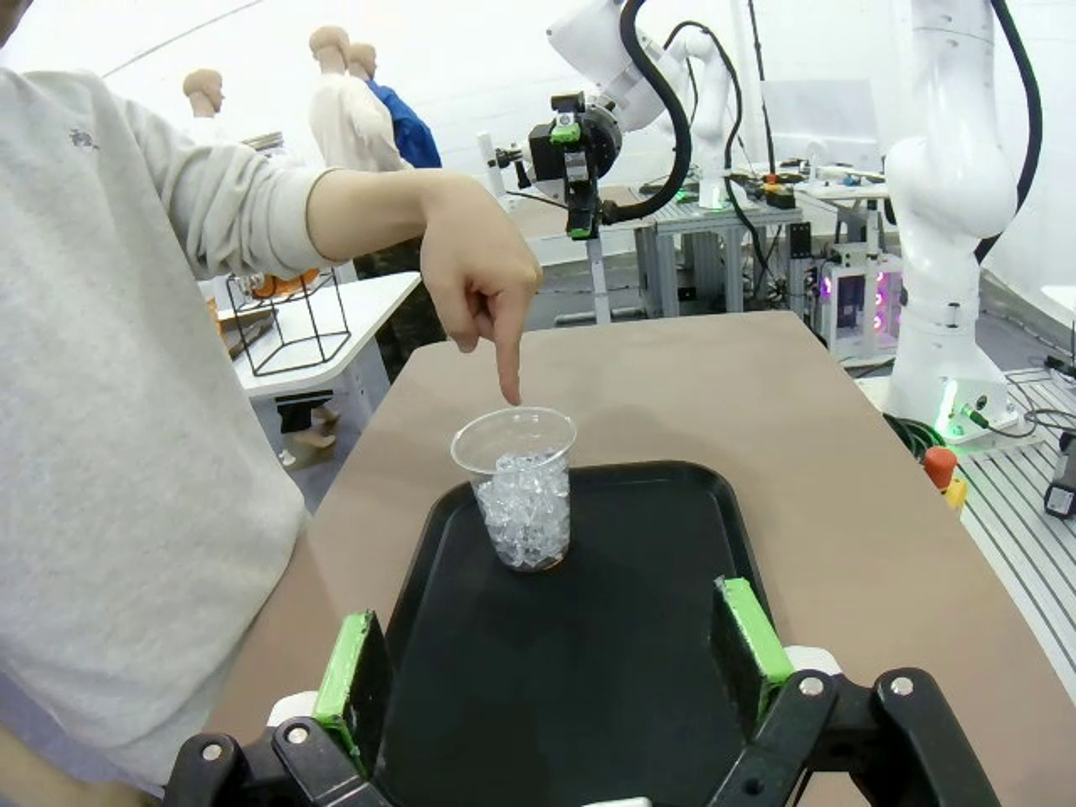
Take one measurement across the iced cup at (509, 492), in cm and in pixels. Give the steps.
Physical size ≈ 12.3 cm
Opposite edges: (505, 563), (515, 407)
Size in pixels = sqrt((515 - 505)^2 + (563 - 407)^2) = 156 px
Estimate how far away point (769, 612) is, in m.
0.390
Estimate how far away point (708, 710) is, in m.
0.331
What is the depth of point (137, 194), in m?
0.401
